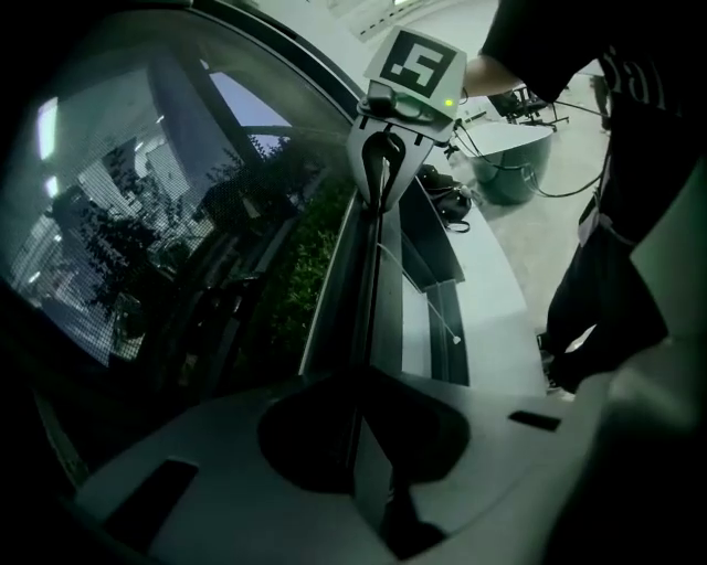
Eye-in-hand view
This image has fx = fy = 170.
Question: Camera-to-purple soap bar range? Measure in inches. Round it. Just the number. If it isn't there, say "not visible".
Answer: not visible

Question: Tell me the distance between the white sill at (486, 297) and pixel (367, 164). Measure in inches. Round it. Just the number. If it isn't there, say "not visible".
Answer: 31

Question: I'd like the distance from the camera to pixel (471, 279). Measure in inches. Round it. Just the number.
Answer: 29

